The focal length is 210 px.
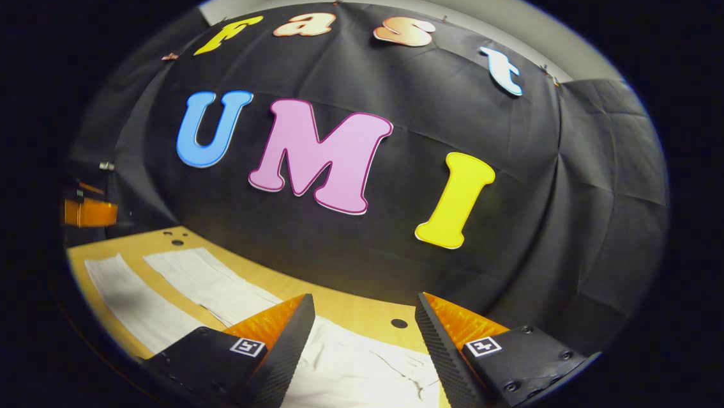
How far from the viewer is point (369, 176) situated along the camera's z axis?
0.526 meters

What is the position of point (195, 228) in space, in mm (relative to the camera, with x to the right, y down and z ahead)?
(-650, 103, 591)

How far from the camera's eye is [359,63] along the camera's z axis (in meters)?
0.461

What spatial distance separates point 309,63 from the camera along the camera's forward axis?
45.8 centimetres

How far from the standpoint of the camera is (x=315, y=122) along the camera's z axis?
0.495m

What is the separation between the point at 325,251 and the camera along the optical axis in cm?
58.1

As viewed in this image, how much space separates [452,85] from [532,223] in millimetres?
604

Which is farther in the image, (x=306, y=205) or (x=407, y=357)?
(x=306, y=205)

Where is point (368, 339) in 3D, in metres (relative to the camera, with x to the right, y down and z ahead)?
(0.016, 0.392, 0.417)

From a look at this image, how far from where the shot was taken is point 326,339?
378mm

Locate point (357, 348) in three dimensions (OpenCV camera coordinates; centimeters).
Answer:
(-1.3, 38.4, 36.9)

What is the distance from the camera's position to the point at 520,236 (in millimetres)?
562

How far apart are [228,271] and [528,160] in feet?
3.551

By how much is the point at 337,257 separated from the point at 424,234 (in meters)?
0.267

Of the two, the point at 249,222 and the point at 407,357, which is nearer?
the point at 407,357

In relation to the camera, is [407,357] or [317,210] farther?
[317,210]

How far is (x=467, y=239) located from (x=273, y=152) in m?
0.642

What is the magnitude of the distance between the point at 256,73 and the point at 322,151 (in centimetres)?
40.1

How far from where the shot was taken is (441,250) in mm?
573

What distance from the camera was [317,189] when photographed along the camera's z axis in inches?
21.01

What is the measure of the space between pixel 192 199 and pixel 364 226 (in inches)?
25.16
